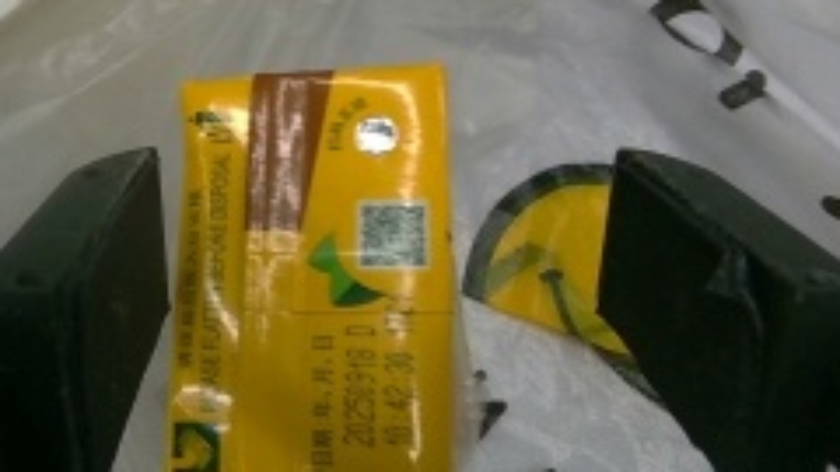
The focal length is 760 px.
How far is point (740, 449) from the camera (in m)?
0.074
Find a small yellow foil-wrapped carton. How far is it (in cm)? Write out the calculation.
Position in the image: (313, 417)
Edge pixels: (176, 295), (453, 295)
Size in the image = 453 - 176 = 277 px
True size ~ 3.7 cm
Distance = focal length * true size / size in the image = 760 * 3.7 / 277 = 10.2 cm
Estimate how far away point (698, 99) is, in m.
0.211
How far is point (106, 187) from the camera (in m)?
0.088
